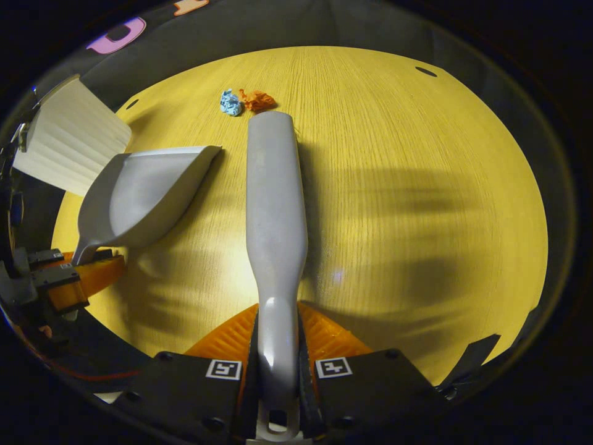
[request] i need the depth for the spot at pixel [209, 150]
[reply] Relative to the camera, the spot at pixel [209, 150] sits at a depth of 0.163 meters.
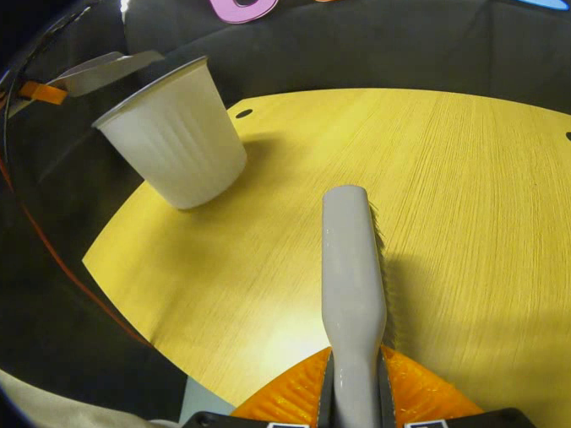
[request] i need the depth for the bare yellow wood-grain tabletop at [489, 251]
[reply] Relative to the camera, the bare yellow wood-grain tabletop at [489, 251] sits at a depth of 0.182 meters.
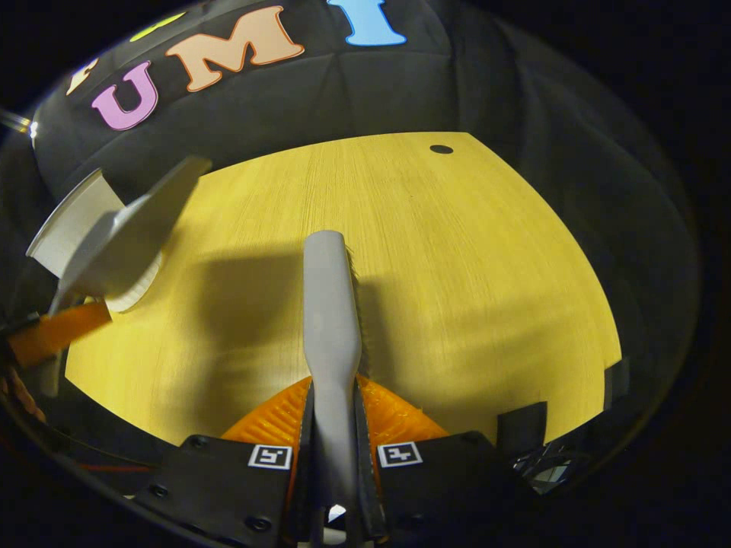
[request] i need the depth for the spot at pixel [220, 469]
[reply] Relative to the camera, the spot at pixel [220, 469] sits at a depth of 0.045 meters.
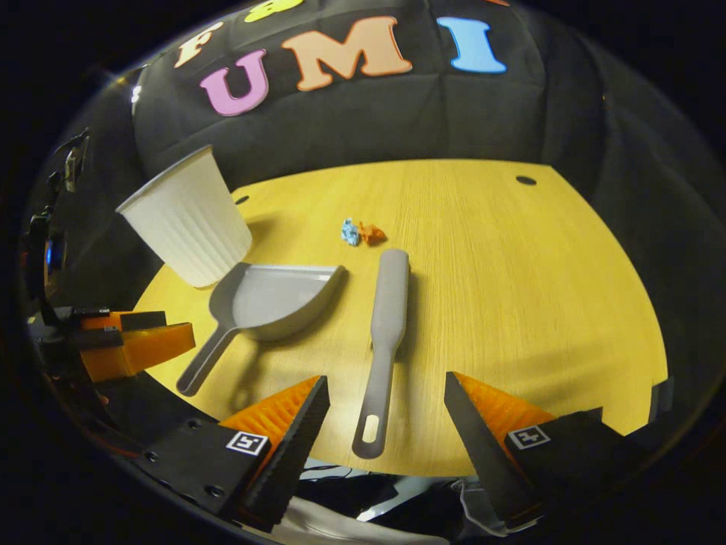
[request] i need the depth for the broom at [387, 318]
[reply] Relative to the camera, the broom at [387, 318] sits at a depth of 0.192 meters.
